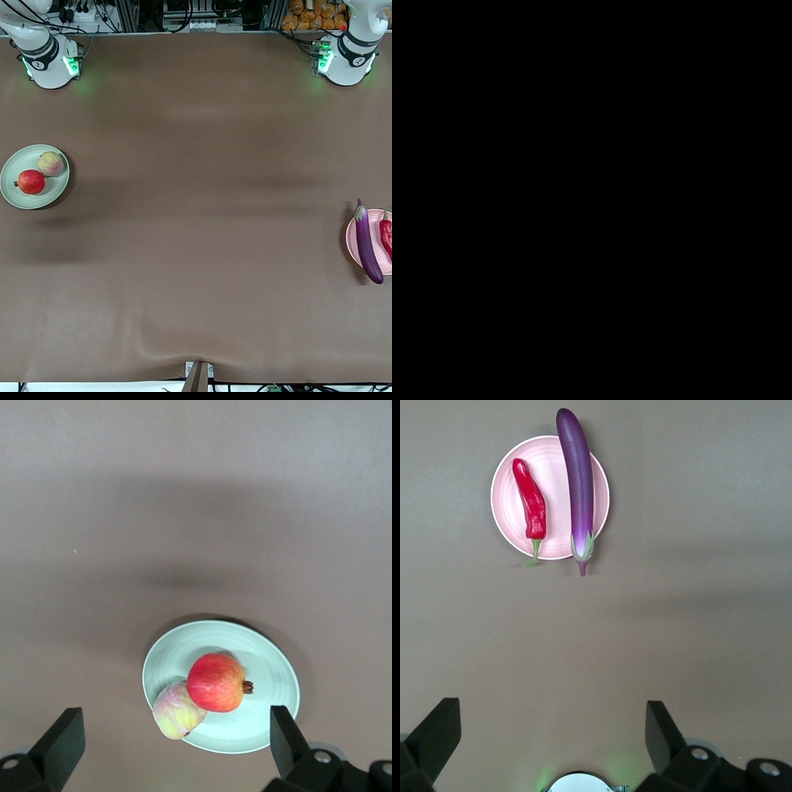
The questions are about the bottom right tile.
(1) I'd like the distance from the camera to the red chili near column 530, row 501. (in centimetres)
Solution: I'd say 50.5 centimetres.
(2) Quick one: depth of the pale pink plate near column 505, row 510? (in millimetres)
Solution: That's 532 millimetres.
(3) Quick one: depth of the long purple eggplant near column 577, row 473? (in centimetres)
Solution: I'd say 47.2 centimetres.
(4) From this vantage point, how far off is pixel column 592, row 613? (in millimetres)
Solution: 591 millimetres from the camera.
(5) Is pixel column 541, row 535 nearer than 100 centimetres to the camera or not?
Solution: yes
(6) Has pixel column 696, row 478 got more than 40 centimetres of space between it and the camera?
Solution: yes
